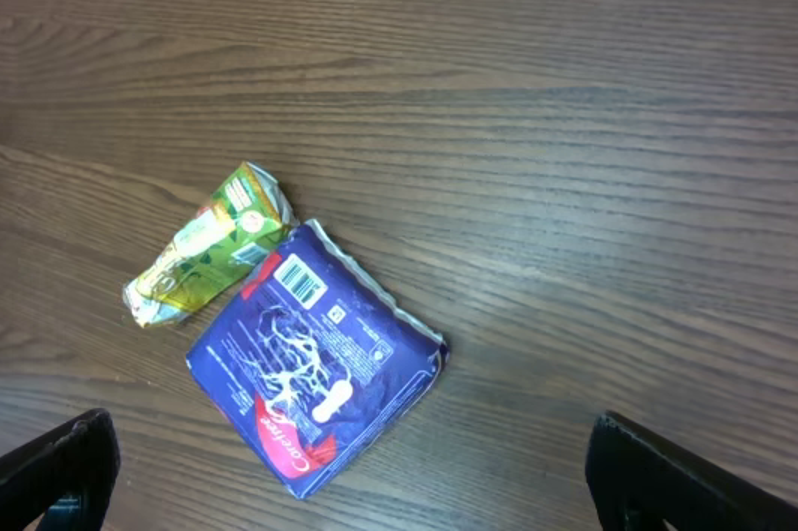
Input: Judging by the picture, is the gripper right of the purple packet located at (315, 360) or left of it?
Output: Right
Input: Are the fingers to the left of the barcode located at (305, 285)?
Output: No
